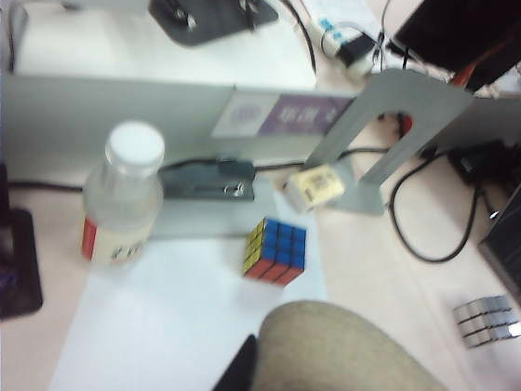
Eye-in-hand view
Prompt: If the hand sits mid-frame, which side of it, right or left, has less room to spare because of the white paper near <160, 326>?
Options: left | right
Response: left

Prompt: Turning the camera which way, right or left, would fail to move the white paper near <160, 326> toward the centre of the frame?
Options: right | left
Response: right

